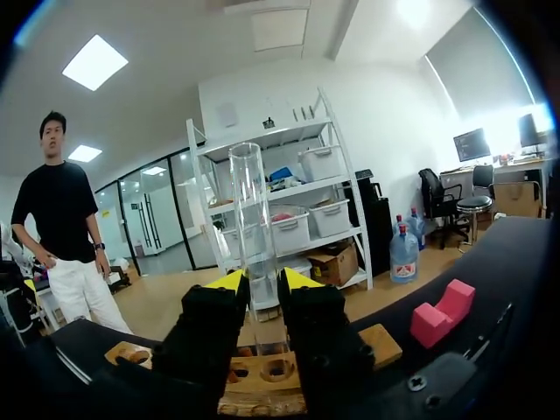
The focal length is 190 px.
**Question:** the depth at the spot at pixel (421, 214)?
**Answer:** 167 cm

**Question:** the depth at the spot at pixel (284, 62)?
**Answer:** 175 cm

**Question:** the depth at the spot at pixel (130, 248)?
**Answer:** 333 cm

